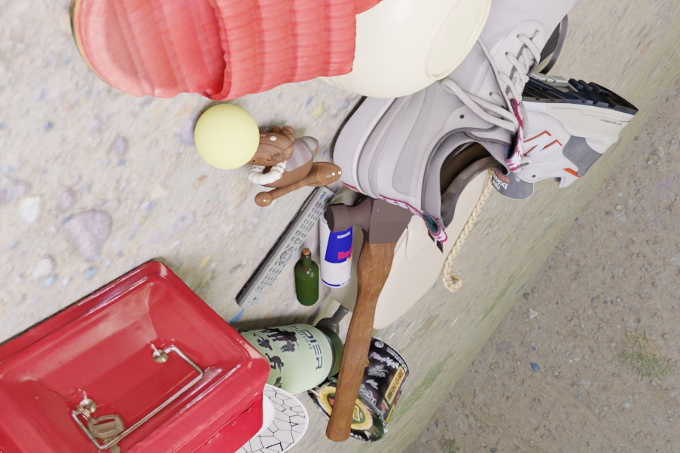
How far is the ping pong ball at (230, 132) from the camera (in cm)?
42.6
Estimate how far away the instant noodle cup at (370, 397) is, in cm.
105.2
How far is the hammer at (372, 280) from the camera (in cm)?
71.0
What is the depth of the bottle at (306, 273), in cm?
71.1
